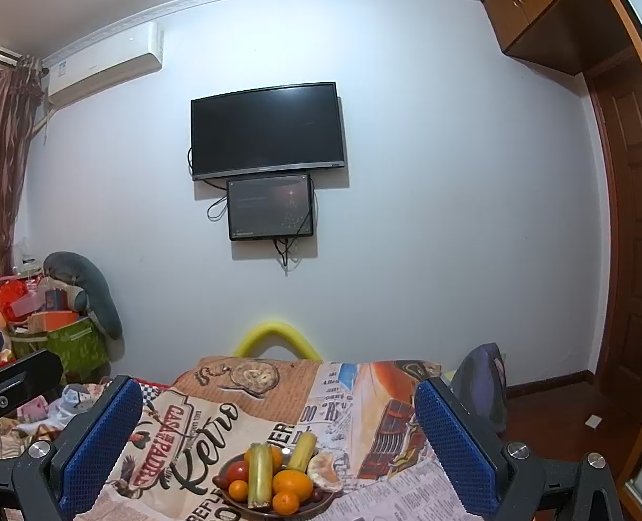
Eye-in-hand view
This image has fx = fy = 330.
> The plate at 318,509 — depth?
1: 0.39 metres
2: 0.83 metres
1
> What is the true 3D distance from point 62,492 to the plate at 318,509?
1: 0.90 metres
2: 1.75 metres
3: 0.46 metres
3
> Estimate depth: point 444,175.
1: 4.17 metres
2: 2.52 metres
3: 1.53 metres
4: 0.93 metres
3
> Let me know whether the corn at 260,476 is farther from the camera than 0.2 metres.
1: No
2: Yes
2
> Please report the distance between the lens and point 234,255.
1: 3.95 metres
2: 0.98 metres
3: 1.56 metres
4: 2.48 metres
3
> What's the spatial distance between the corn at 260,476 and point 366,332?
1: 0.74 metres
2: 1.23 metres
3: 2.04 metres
2
